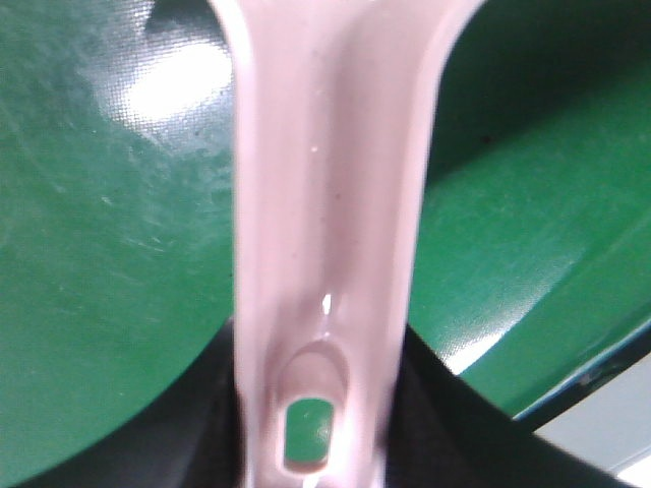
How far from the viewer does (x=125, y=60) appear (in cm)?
14.3

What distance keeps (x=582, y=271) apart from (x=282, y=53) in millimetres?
149

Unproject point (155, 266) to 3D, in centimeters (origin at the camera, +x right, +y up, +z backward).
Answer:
(-5.9, -1.7, -19.1)

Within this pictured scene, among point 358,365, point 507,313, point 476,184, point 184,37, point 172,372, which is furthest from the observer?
point 172,372

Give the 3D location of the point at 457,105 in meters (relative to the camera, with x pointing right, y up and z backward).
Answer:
(0.044, 0.036, -0.153)

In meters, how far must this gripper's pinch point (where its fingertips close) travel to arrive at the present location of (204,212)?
0.074

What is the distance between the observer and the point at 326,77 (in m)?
0.101

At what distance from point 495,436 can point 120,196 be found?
0.465ft

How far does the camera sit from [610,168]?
16.3 cm

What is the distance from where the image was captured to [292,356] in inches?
3.71

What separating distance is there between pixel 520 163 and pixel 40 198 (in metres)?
0.161

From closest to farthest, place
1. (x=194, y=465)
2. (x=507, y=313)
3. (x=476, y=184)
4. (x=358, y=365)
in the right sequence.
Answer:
(x=194, y=465) → (x=358, y=365) → (x=476, y=184) → (x=507, y=313)

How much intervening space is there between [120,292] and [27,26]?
0.331ft

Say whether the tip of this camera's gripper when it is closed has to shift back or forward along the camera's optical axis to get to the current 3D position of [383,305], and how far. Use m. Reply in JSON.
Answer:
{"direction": "back", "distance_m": 0.020}

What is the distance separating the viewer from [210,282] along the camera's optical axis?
19.5cm

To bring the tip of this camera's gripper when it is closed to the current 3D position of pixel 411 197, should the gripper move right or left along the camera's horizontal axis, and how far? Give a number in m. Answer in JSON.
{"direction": "right", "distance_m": 0.025}

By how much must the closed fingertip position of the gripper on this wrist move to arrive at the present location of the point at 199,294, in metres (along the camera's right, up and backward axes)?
(-0.044, 0.002, -0.078)

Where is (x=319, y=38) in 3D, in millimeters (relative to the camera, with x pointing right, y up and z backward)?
(2, 36, -99)

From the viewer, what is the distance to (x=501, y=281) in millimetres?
191

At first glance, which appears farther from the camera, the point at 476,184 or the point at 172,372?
the point at 172,372

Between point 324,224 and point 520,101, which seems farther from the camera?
point 520,101

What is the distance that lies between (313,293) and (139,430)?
46 millimetres

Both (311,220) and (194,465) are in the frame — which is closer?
(194,465)

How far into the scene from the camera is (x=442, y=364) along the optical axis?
9.3 cm

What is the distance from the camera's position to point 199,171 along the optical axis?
165 millimetres

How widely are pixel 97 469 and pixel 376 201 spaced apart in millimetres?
69

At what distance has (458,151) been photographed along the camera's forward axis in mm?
162
